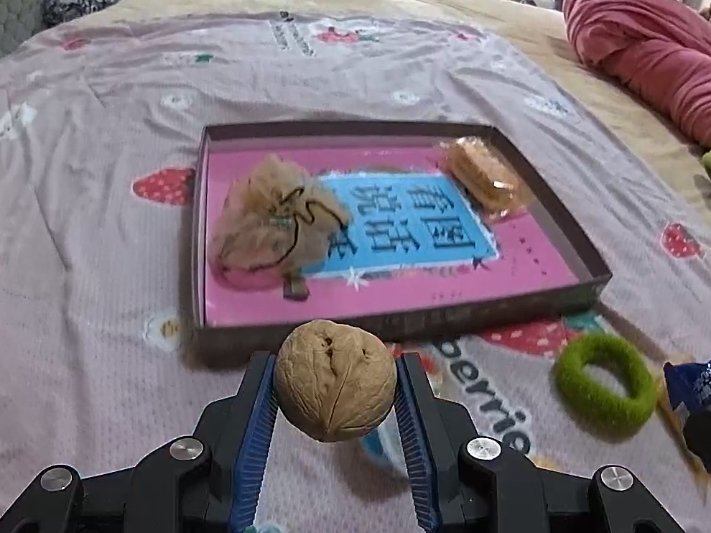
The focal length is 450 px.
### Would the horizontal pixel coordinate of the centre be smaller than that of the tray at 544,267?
yes

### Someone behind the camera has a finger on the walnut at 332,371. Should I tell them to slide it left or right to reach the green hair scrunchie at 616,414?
right

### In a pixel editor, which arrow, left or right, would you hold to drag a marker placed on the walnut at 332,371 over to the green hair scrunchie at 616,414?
right

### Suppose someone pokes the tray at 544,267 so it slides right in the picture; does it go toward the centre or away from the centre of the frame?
away from the centre

